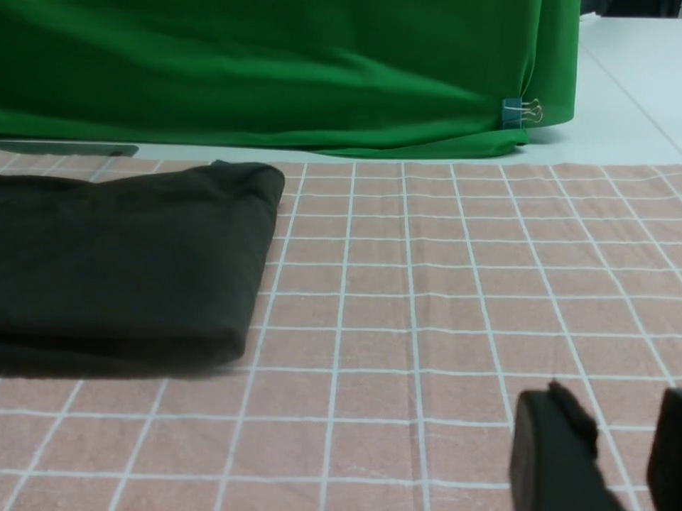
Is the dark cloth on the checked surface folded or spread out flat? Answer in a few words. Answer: Folded up
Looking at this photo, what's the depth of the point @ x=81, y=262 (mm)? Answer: Roughly 421 mm
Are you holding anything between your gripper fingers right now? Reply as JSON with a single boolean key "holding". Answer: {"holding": false}
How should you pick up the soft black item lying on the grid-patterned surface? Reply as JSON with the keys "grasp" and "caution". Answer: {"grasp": "Pinch the layers together at an edge and lift slowly", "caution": "Gripping only the top layer may make it unfold"}
